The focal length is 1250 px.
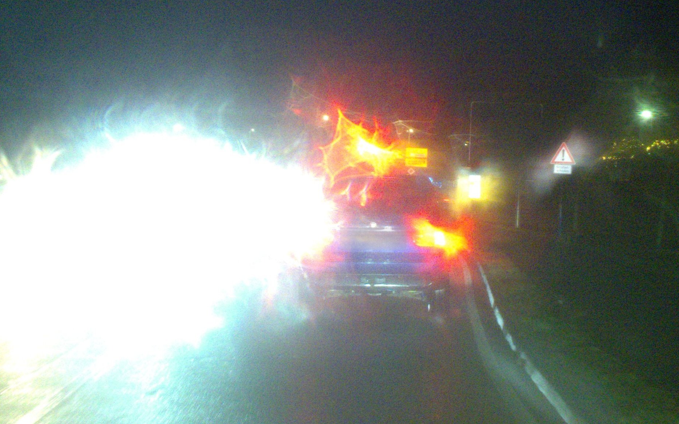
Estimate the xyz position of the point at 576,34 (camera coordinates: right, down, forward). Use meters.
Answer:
(7.91, -5.89, 41.82)

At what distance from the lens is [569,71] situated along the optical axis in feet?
138

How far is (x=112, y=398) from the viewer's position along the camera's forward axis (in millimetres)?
9203

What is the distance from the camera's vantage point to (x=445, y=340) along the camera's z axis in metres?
13.6

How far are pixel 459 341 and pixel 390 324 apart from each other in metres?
0.79

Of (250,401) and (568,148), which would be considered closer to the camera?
(250,401)

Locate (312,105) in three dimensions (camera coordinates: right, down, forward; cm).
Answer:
(-29, -117, 1380)

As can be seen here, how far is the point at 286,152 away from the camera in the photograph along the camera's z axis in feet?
45.4

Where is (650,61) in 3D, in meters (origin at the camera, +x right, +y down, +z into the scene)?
(10.29, -4.95, 41.51)

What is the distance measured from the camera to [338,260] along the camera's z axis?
13800mm

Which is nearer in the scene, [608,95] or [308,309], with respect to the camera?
[308,309]

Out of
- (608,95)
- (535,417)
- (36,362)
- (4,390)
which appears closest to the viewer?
(535,417)

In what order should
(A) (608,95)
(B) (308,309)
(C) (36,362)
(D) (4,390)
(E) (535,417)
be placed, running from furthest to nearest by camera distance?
(A) (608,95) → (B) (308,309) → (C) (36,362) → (D) (4,390) → (E) (535,417)

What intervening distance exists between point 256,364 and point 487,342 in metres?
3.08

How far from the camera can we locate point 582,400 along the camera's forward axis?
8460mm

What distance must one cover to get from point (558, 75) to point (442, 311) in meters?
29.5

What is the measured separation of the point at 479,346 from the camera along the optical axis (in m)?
12.6

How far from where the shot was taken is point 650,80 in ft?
110

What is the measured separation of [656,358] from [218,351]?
3.93 m

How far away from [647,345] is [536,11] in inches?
1233

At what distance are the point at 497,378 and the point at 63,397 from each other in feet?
11.8

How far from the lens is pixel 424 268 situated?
13.8 metres

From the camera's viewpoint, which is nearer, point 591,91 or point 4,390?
point 4,390
